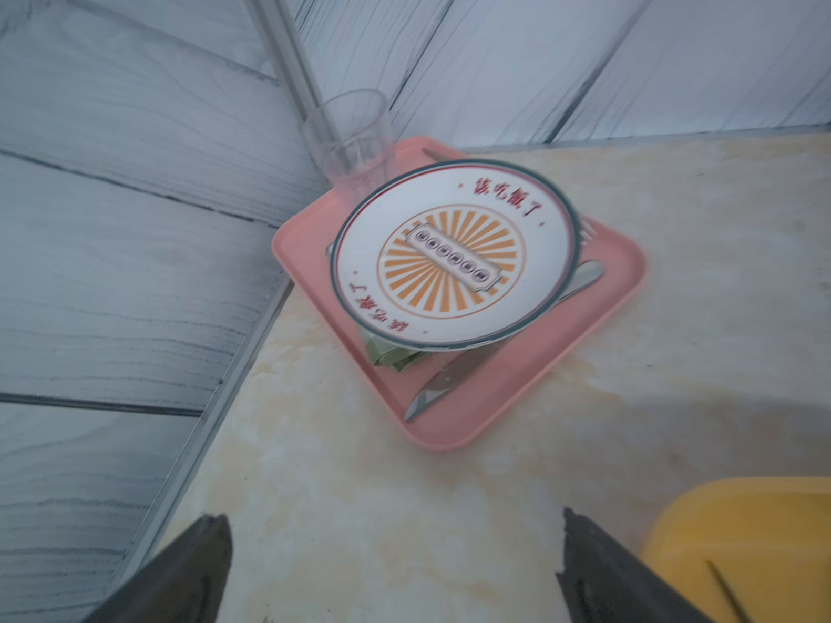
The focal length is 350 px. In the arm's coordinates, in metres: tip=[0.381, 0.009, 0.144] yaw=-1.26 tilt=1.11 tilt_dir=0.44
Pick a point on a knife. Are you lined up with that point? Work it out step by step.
Knife: at (454, 375)
Going straight down, the gripper lands at: (433, 557)
Offset right in the picture ≈ 0.025 m
Offset up in the picture ≈ 0.102 m
Picture right, in the arm's axes = (cos(yaw), sin(yaw)) = (cos(-1.26), sin(-1.26)) = (0.306, -0.952)
Picture up, in the arm's axes = (-sin(yaw), cos(yaw)) = (0.952, 0.306)
Move = offset right × picture right + offset up × picture up = 0.025 × (0.306, -0.952) + 0.102 × (0.952, 0.306) = (0.105, 0.007) m
Goal = tip + move = (0.381, 0.009) + (0.105, 0.007) = (0.486, 0.016) m
Length of the move = √(0.105² + 0.007²) = 0.105 m
Lined up (within 0.02 m)? 0.105 ≥ 0.02, so no
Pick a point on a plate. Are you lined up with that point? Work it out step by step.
Plate: at (454, 254)
Going straight down, the gripper lands at: (433, 557)
Offset right in the picture ≈ 0.038 m
Offset up in the picture ≈ 0.193 m
Picture right, in the arm's axes = (cos(yaw), sin(yaw)) = (cos(-1.26), sin(-1.26)) = (0.306, -0.952)
Picture up, in the arm's axes = (-sin(yaw), cos(yaw)) = (0.952, 0.306)
Move = offset right × picture right + offset up × picture up = 0.038 × (0.306, -0.952) + 0.193 × (0.952, 0.306) = (0.195, 0.023) m
Goal = tip + move = (0.381, 0.009) + (0.195, 0.023) = (0.576, 0.032) m
Length of the move = √(0.195² + 0.023²) = 0.196 m
Lined up (within 0.02 m)? 0.196 ≥ 0.02, so no
